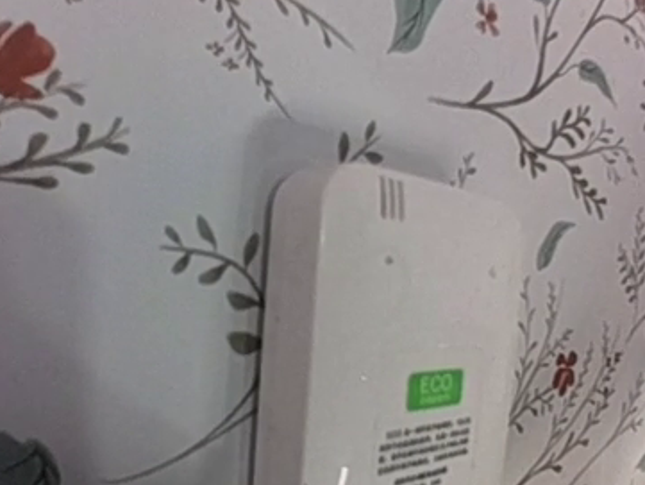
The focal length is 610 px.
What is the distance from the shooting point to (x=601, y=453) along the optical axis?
0.19 m

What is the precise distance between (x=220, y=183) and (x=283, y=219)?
0.01m

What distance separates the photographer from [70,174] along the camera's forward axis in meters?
0.08

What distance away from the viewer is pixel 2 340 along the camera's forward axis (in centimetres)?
7.7

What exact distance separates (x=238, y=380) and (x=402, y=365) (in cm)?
2.8

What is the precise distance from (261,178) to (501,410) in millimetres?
67

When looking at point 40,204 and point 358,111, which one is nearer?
point 40,204

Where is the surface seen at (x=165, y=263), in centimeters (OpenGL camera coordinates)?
(-2.4, -0.3, -9.3)

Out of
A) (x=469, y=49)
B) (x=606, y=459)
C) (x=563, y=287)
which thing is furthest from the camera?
(x=606, y=459)

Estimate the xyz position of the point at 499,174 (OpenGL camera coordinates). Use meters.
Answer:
(0.044, 0.017, -0.147)

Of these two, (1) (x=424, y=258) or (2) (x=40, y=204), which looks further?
(1) (x=424, y=258)

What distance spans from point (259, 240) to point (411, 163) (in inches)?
1.62

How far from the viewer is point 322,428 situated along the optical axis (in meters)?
0.09

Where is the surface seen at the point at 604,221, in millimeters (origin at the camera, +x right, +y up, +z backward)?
(92, 8, -184)

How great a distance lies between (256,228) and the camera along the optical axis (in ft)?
0.34

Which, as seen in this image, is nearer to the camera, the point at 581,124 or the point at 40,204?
the point at 40,204

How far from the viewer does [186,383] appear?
0.10 metres

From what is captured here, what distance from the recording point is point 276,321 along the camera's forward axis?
0.318ft

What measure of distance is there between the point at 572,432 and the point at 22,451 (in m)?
0.16

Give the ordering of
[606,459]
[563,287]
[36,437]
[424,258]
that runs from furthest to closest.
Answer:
1. [606,459]
2. [563,287]
3. [424,258]
4. [36,437]

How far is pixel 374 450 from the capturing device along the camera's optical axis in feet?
0.32

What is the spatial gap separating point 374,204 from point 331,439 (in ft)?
0.12

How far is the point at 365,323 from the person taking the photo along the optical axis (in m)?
0.10
